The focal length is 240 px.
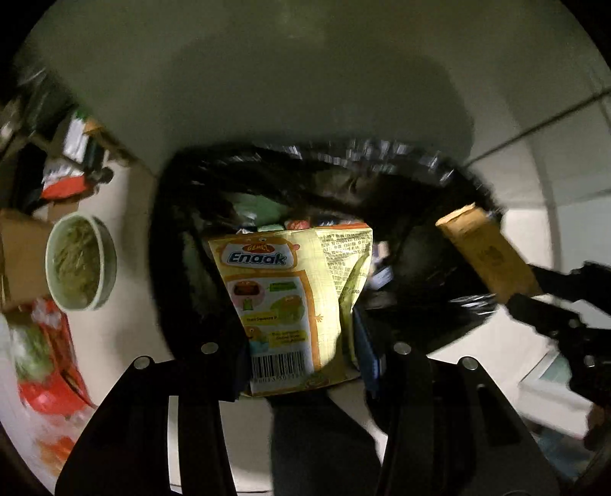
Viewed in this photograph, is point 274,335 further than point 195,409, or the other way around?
point 274,335

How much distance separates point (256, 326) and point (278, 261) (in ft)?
0.10

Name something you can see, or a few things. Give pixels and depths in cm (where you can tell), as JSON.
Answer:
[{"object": "green bowl", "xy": [80, 263]}, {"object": "black trash bag", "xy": [344, 179]}, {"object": "cardboard box", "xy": [19, 260]}, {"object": "yellow Enaak snack packet", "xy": [290, 301], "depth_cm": 9.6}]

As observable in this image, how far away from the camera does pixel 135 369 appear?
0.06m

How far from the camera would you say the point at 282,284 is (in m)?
0.10

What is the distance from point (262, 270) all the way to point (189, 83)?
5.01 inches

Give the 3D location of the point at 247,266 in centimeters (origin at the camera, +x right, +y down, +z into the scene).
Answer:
(-2.6, 0.8, 10.1)

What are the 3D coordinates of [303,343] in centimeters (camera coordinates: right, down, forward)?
(-0.1, 4.0, 9.3)

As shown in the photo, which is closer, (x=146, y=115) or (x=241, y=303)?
(x=241, y=303)

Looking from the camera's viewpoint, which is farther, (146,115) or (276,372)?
(146,115)

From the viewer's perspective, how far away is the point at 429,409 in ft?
0.15

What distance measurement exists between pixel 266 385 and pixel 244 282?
0.05 metres

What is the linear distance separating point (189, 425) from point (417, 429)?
0.184 feet

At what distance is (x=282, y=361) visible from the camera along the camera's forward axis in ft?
0.30

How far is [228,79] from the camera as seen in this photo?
115 mm

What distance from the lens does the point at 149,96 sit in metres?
0.11

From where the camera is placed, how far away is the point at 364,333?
3.48 inches

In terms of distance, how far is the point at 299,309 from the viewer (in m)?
0.10
